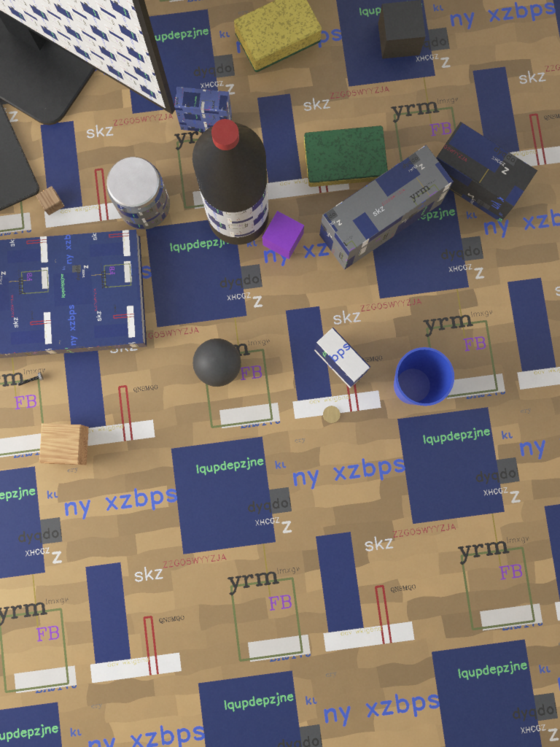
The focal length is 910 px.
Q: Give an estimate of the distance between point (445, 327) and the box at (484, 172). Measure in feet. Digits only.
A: 0.7
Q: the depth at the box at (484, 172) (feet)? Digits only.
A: 4.1
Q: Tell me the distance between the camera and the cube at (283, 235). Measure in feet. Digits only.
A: 4.1
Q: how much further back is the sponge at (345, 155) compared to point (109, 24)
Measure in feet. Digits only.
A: 0.8
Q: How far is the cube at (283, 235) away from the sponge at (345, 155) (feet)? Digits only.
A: 0.5
